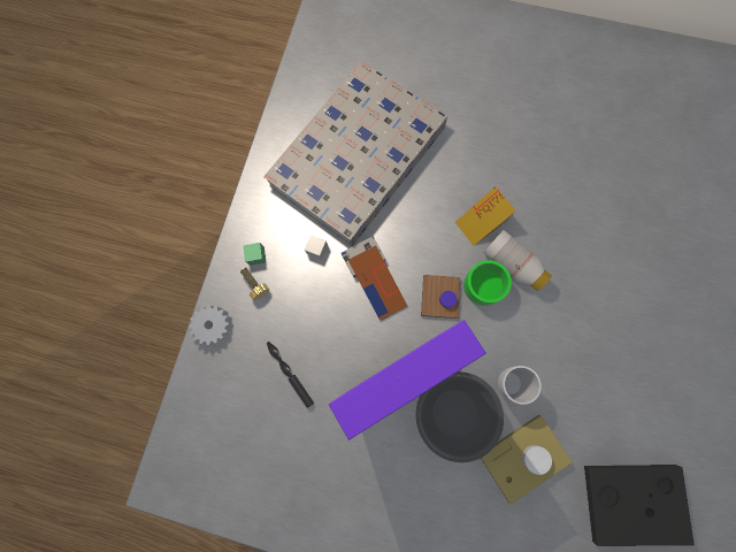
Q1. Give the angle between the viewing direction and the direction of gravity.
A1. 12°

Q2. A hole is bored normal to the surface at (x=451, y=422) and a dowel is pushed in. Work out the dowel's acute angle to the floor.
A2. 90°

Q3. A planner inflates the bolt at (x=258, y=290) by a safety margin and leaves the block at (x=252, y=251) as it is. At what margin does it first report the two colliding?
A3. 0.6 centimeters

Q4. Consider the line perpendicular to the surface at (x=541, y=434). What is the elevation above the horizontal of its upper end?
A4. 90°

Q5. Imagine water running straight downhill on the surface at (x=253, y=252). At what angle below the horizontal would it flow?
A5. 0°

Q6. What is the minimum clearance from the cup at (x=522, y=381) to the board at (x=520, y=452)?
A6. 3.5 centimeters

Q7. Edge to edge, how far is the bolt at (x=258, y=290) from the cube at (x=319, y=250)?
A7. 7.5 centimeters

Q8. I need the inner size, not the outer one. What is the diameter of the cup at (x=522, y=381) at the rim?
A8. 4.3 centimeters

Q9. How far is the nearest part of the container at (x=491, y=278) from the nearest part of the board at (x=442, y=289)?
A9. 0.6 centimeters

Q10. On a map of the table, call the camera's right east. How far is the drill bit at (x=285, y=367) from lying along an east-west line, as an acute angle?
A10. 54°

